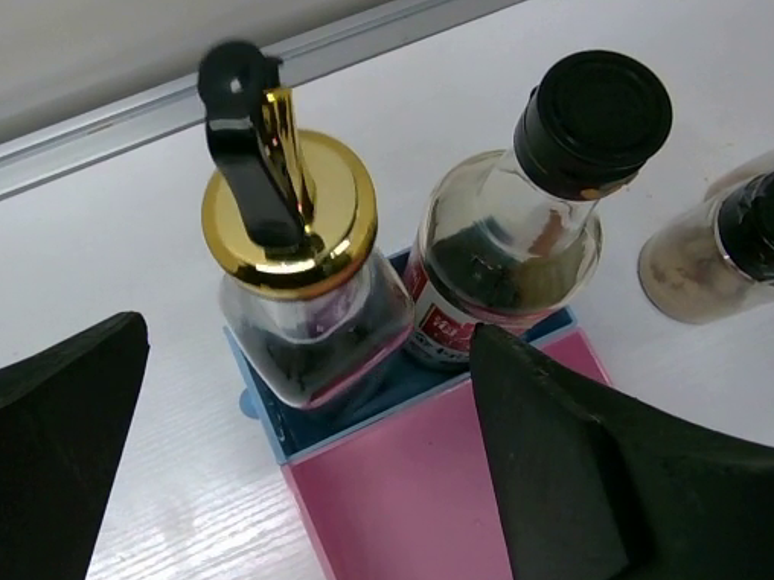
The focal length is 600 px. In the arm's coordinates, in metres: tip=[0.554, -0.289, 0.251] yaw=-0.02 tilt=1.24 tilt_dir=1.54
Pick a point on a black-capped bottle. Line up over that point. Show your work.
Black-capped bottle: at (514, 245)
Spot straight below the gripper: (315, 413)
Offset right in the picture: about 0.064 m
Offset up in the picture: about 0.036 m
Picture right, in the arm's axes = (cos(yaw), sin(yaw)) = (cos(-0.02), sin(-0.02)) = (1.000, -0.020)
Picture up, in the arm's axes = (-sin(yaw), cos(yaw)) = (0.020, 1.000)
Move = offset right * picture right + offset up * picture up = 0.064 * (1.000, -0.020) + 0.036 * (0.020, 1.000) = (0.065, 0.035) m
Target = tip + move = (0.554, -0.289) + (0.065, 0.035) = (0.619, -0.254) m
Length of the move = sqrt(0.065^2 + 0.035^2) = 0.074 m
Lined up to begin with (within 0.02 m)? 0.074 >= 0.02, so no
